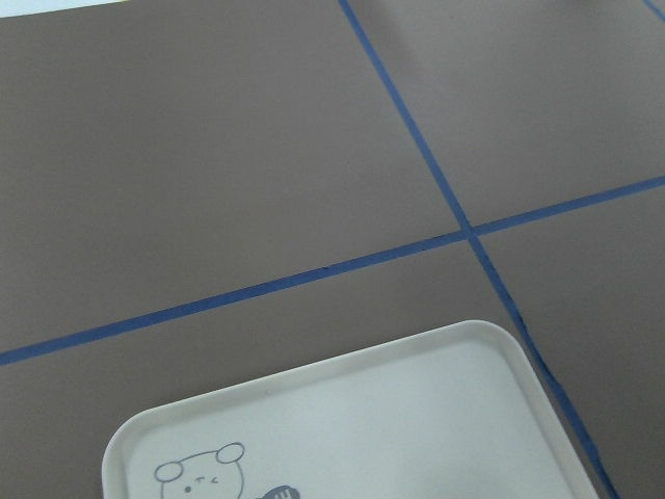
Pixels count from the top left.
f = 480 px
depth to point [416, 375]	364 millimetres.
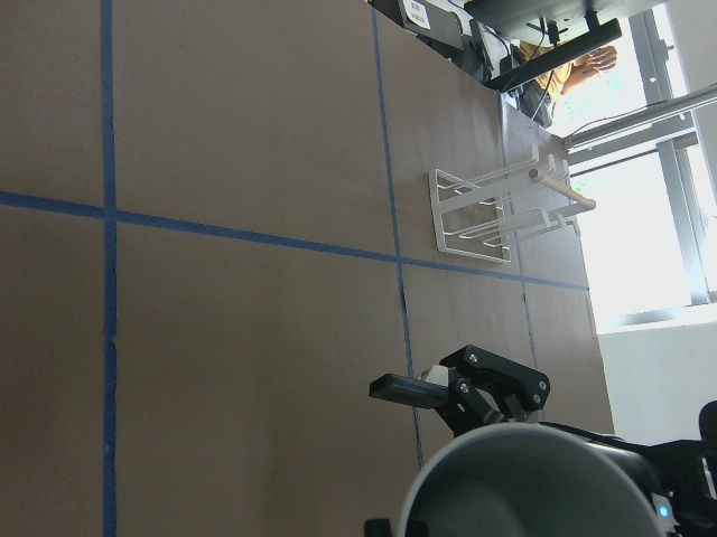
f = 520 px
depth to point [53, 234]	392 millimetres.
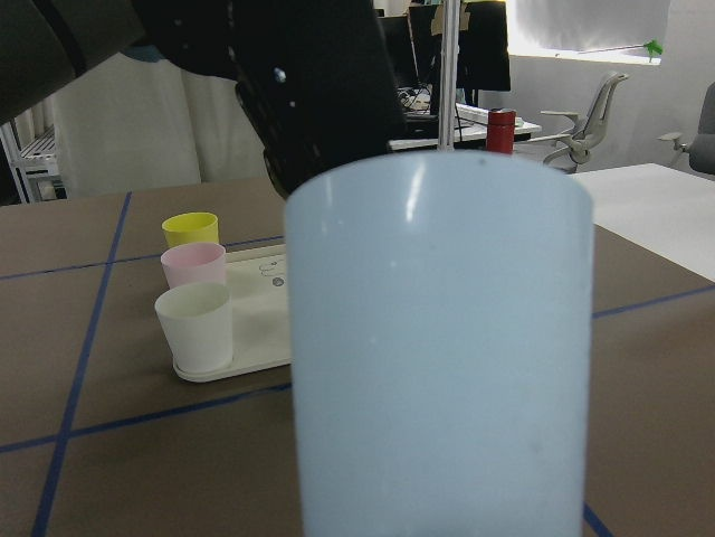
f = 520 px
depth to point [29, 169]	1670 millimetres.
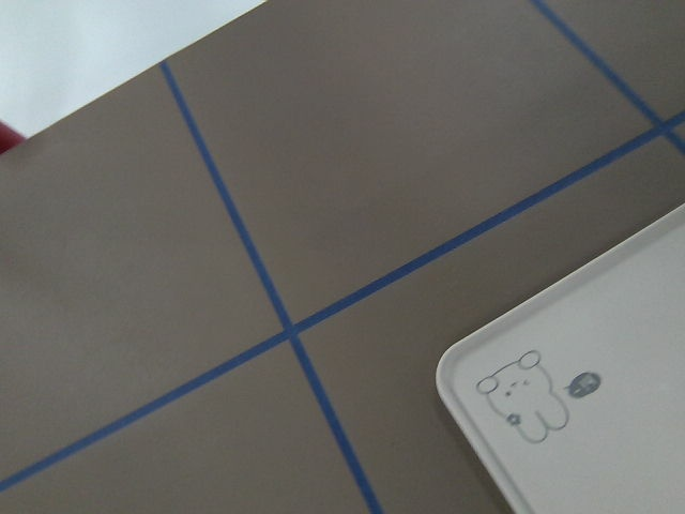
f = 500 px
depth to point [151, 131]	587 millimetres.
